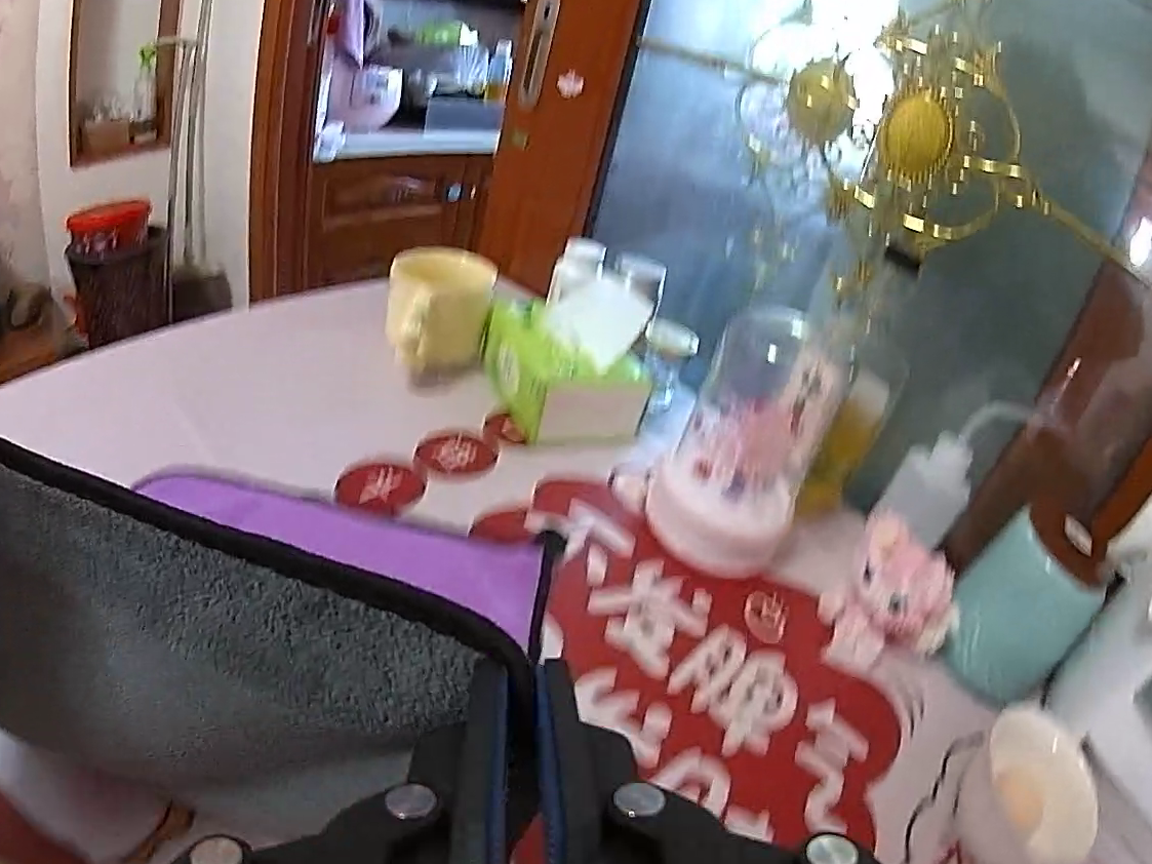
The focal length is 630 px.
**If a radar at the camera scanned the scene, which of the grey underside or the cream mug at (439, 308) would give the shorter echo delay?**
the grey underside

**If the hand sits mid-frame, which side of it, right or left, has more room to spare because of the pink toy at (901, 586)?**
left

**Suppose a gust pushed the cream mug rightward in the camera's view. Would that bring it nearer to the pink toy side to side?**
yes

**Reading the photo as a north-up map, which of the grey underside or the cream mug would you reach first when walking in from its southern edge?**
the grey underside

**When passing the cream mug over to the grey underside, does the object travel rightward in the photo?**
no

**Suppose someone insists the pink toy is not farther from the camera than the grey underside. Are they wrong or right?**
wrong

